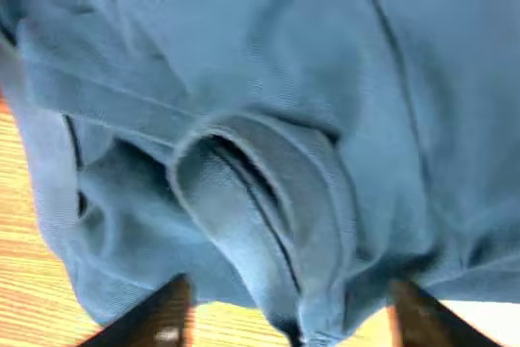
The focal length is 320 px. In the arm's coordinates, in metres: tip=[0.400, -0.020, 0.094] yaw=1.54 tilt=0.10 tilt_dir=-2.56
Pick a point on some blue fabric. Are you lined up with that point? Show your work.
Blue fabric: pixel (277, 166)
Where the gripper would land: (299, 202)
Offset right in the picture ≈ -0.011 m
Offset up in the picture ≈ 0.018 m
Picture right, in the arm's axes = (cos(yaw), sin(yaw)) = (cos(1.54), sin(1.54)) = (0.031, 1.000)
Picture up, in the arm's axes = (-sin(yaw), cos(yaw)) = (-1.000, 0.031)
Move = offset right × picture right + offset up × picture up = -0.011 × (0.031, 1.000) + 0.018 × (-1.000, 0.031) = (-0.018, -0.010) m
Goal = tip + move = (0.400, -0.020) + (-0.018, -0.010) = (0.382, -0.030) m
Distance to move = √((-0.018)² + (-0.010)²) = 0.021 m
Lined up (within 0.02 m)? 0.021 ≥ 0.02, so no
